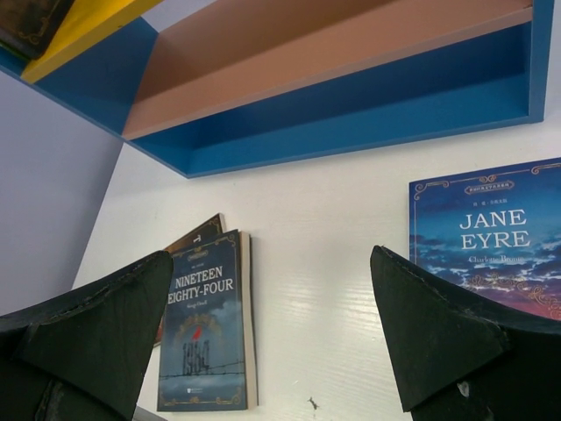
Q: If the brown book at (30, 22) and the sunset book at (486, 225) were both pushed leftward across the camera's view, which of the brown book at (30, 22) or the sunset book at (486, 225) would be in the lead?
A: the brown book
Q: Were the photo reflected across its vertical midline, where would the sunset book at (486, 225) end up, left or right?
A: left
